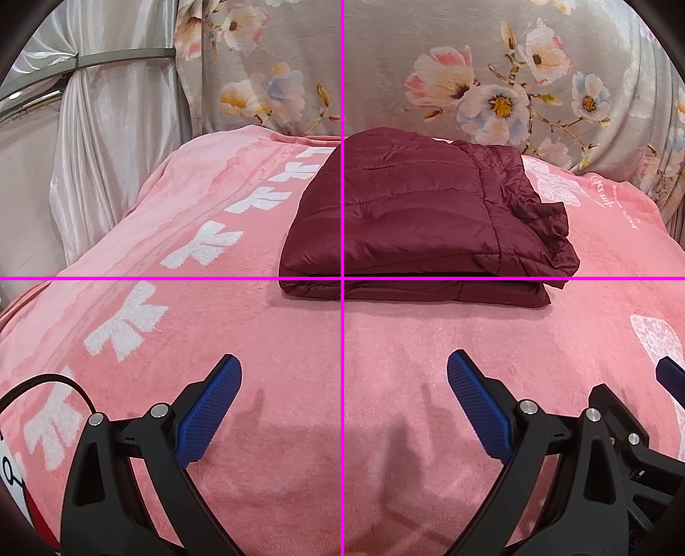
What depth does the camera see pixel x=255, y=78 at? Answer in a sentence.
Pixel x=255, y=78 lies at roughly 55.2 centimeters from the camera.
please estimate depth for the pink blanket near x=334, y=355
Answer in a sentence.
The pink blanket near x=334, y=355 is at a depth of 17.2 centimeters.
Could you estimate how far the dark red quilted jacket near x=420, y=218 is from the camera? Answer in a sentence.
The camera sees the dark red quilted jacket near x=420, y=218 at a depth of 18.3 centimeters.
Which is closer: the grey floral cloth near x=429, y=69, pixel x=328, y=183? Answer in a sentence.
Checking the grey floral cloth near x=429, y=69 against pixel x=328, y=183, the one with less depth is pixel x=328, y=183.
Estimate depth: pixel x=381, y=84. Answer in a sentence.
The camera sees pixel x=381, y=84 at a depth of 51.9 centimeters.
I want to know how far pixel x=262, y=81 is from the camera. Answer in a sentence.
The z-distance from the camera to pixel x=262, y=81 is 55.9 centimeters.
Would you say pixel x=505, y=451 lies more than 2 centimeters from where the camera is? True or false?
True
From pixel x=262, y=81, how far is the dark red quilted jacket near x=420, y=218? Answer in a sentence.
The distance separating pixel x=262, y=81 and the dark red quilted jacket near x=420, y=218 is roughly 68.8 centimeters.
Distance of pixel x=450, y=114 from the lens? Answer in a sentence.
From where the picture was taken, pixel x=450, y=114 is about 54.6 centimeters away.
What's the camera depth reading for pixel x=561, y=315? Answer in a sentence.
Pixel x=561, y=315 lies at roughly 17.3 centimeters from the camera.
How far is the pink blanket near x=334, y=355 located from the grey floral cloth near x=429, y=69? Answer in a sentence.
A straight line from the pink blanket near x=334, y=355 to the grey floral cloth near x=429, y=69 would be 65.6 centimeters long.
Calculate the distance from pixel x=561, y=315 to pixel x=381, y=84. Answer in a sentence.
The straight-line distance between pixel x=561, y=315 and pixel x=381, y=84 is 62.7 centimeters.
